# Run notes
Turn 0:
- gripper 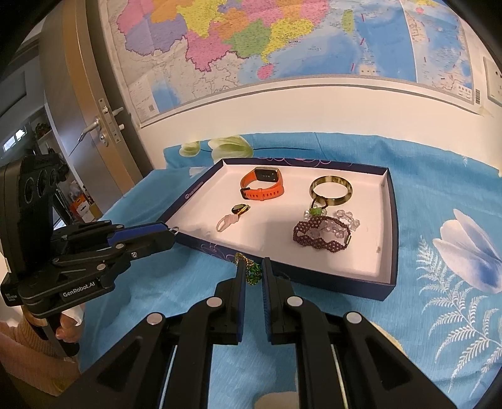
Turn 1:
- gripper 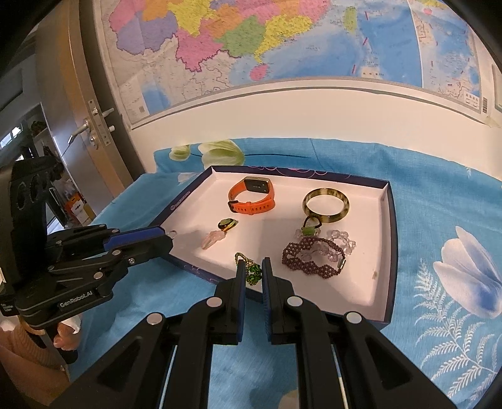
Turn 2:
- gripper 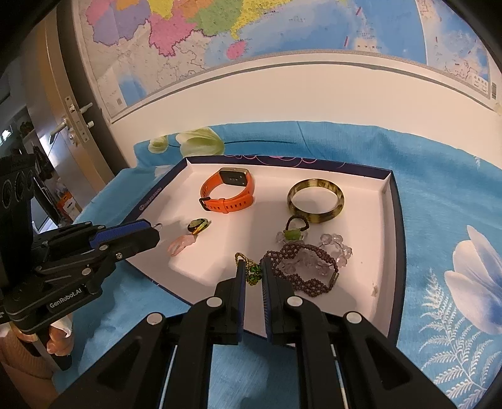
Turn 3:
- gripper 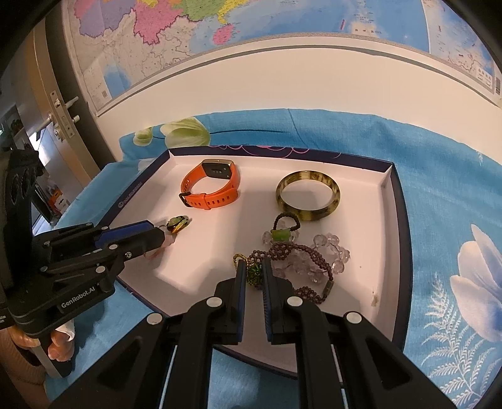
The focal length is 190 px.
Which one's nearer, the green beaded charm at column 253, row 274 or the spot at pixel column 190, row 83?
Pretty sure it's the green beaded charm at column 253, row 274.

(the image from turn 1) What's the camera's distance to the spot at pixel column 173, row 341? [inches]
2.5 in.

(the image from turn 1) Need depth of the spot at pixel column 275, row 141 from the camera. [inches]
The camera is 13.4 in from the spot at pixel column 275, row 141.

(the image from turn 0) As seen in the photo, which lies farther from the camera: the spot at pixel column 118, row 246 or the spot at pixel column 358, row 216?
Farther: the spot at pixel column 358, row 216

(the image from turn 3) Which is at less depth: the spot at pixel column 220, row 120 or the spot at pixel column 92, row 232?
The spot at pixel column 92, row 232 is closer to the camera.

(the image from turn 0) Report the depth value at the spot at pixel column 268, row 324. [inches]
That's 2.8 in.

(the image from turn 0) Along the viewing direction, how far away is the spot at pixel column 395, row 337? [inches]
Its depth is about 4.0 in.

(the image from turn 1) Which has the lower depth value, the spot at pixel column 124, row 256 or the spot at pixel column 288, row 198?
It looks like the spot at pixel column 124, row 256 is nearer.

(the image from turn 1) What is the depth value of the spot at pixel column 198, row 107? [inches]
Depth: 14.6 in.

